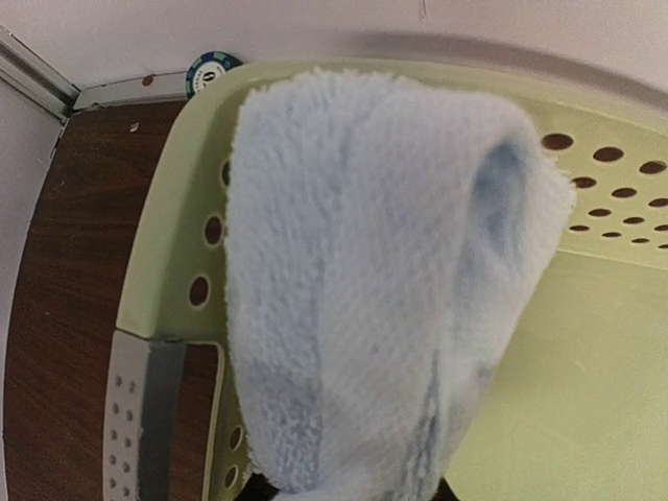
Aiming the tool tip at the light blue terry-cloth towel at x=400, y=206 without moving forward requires 0.8 centimeters right and 7.1 centimeters up.
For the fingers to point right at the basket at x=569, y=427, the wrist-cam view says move down.
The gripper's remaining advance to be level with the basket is 1.2 centimeters.
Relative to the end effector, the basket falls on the right.
